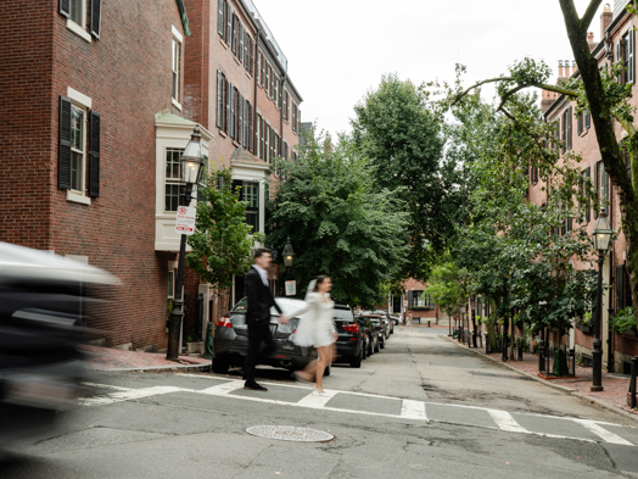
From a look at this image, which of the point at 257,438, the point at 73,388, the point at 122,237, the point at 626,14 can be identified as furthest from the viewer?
the point at 626,14

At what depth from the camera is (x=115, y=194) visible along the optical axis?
60.9 feet

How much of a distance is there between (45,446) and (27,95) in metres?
10.9

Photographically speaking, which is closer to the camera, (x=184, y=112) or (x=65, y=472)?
(x=65, y=472)

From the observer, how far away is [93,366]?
5108mm

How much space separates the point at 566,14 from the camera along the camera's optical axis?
42.1ft

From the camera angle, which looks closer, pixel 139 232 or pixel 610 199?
pixel 139 232

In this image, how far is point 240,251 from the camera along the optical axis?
19.4 m

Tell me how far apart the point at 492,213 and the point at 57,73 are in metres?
16.9

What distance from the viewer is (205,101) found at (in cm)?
2751

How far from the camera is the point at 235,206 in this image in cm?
1964

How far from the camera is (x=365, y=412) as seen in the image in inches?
393

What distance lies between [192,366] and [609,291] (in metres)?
15.7

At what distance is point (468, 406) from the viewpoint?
12.1m

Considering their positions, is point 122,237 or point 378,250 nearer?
point 122,237

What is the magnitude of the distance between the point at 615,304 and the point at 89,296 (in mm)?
22393

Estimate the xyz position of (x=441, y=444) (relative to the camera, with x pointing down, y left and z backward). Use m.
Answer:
(2.21, -1.32, -7.99)

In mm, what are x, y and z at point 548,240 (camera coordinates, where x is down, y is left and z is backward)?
(35, -7227, -23155)

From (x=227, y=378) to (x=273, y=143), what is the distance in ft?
96.6

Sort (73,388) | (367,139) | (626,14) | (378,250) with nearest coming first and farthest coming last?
(73,388)
(626,14)
(378,250)
(367,139)

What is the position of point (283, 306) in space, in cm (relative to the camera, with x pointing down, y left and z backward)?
(120, 64, -1354)

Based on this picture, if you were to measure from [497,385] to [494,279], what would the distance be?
27.9ft

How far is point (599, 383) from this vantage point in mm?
16425
